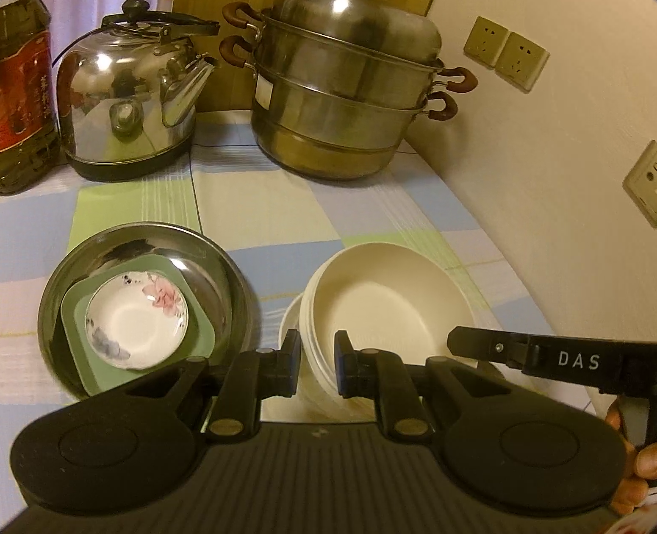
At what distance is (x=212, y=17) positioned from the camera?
0.37m

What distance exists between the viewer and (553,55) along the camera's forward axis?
31.3 cm

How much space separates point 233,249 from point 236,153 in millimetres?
197

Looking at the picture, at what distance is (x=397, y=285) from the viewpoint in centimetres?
21.9

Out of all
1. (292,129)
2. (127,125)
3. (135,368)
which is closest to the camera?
(135,368)

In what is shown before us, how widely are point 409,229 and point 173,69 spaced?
395mm

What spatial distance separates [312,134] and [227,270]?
0.22m

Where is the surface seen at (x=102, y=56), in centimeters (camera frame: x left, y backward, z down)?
(27.0, -24.1, -25.3)

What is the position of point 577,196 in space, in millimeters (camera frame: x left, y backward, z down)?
(-377, -359, -104)

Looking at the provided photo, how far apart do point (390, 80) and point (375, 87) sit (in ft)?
0.07

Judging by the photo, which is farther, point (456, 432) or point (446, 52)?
point (446, 52)

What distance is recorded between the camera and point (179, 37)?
0.30m

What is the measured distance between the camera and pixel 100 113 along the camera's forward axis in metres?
0.28

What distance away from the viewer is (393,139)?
1.422ft

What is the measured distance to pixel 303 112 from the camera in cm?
37.5

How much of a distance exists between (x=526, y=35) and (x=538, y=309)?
1.522 ft

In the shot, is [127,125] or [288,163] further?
[288,163]

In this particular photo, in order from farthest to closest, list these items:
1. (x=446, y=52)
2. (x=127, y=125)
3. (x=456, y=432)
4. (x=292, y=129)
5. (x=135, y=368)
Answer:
(x=446, y=52) → (x=292, y=129) → (x=127, y=125) → (x=135, y=368) → (x=456, y=432)

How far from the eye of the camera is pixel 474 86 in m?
0.37

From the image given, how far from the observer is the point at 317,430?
0.201ft

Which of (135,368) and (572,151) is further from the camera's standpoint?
(572,151)

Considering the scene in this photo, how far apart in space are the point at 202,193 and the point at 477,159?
0.47 m

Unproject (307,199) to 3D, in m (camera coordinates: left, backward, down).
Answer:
(0.029, -0.435, -0.094)
